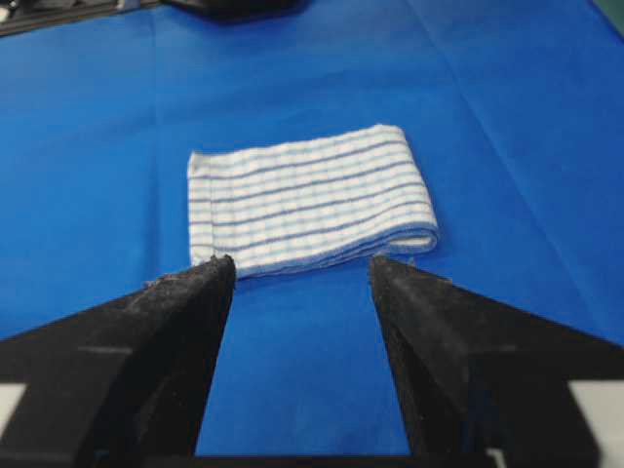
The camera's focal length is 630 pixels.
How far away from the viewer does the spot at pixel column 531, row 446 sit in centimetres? 7.7
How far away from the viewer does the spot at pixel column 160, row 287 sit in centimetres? 12.3
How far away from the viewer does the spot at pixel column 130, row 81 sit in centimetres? 64.9
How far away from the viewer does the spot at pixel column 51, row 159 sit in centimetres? 57.2
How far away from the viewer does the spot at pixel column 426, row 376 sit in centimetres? 12.4
